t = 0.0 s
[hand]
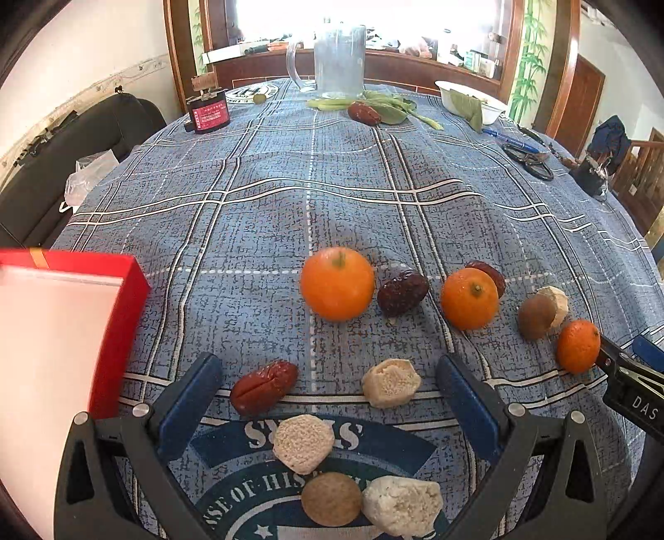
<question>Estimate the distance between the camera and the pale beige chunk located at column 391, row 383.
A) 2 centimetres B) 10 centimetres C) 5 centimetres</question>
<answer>B</answer>
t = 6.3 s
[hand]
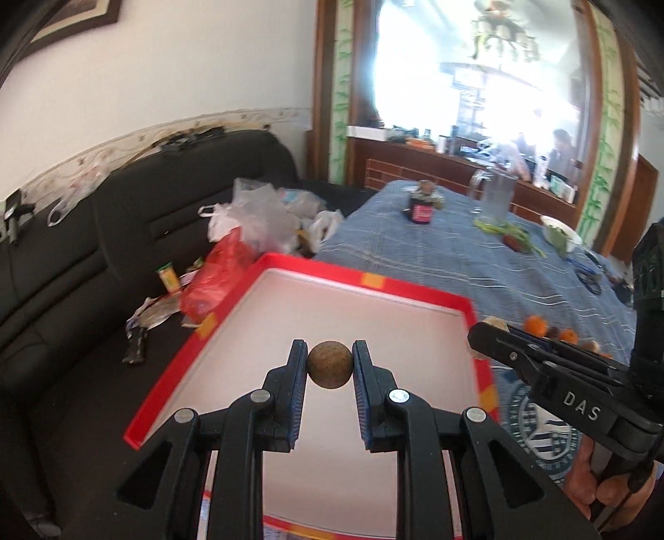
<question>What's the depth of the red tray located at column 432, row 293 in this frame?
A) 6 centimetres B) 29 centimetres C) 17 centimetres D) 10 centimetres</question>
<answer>B</answer>
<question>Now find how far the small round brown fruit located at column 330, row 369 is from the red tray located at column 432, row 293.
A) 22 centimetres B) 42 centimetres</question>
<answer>A</answer>
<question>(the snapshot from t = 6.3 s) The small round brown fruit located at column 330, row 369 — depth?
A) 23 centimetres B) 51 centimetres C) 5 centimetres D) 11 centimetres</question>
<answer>D</answer>
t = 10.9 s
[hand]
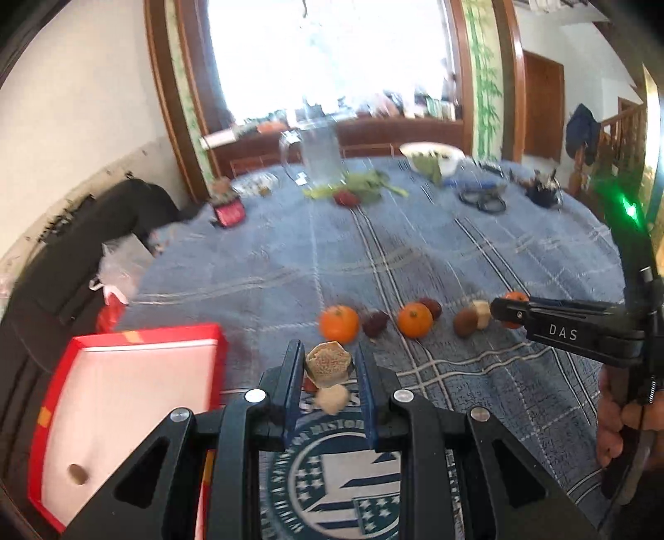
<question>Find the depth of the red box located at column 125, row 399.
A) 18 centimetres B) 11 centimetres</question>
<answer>A</answer>
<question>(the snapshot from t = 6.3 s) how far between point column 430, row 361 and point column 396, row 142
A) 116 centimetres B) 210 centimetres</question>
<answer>A</answer>
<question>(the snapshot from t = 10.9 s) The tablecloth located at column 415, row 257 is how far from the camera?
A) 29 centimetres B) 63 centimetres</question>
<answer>A</answer>
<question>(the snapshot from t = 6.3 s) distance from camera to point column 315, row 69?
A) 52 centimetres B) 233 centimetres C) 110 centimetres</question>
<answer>C</answer>
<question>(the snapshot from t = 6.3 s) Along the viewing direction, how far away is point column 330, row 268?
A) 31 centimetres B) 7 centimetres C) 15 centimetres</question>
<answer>A</answer>
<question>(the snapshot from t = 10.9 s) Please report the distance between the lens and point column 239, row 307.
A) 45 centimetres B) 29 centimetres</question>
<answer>B</answer>
